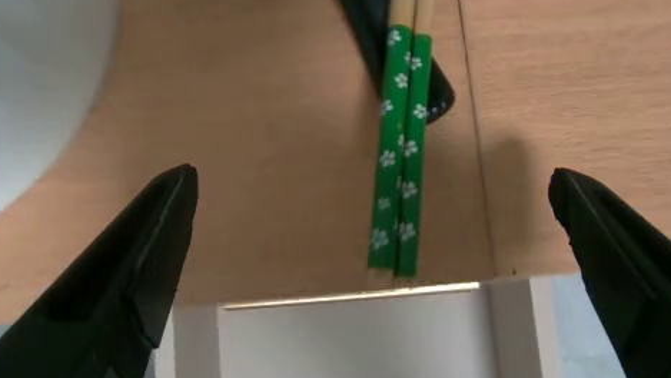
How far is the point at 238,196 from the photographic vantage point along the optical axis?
16.7cm

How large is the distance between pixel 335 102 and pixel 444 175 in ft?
0.157

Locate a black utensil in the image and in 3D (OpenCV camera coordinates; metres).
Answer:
(366, 7), at (0.012, -0.066, 0.169)

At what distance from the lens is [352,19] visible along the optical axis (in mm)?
173

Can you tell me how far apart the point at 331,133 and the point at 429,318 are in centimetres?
42.3

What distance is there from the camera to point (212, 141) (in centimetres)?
17.1

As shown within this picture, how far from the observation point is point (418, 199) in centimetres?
15.7

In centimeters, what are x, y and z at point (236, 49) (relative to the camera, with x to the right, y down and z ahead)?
(-3.7, -5.3, 17.8)

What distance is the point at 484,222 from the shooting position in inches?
6.36

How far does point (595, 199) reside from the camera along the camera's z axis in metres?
0.111

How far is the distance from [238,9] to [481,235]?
12.6 cm

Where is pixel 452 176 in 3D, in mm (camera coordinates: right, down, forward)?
(42, -4, 164)

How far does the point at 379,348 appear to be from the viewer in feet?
1.762

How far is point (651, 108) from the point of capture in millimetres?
164

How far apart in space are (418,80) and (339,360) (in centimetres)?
44.4
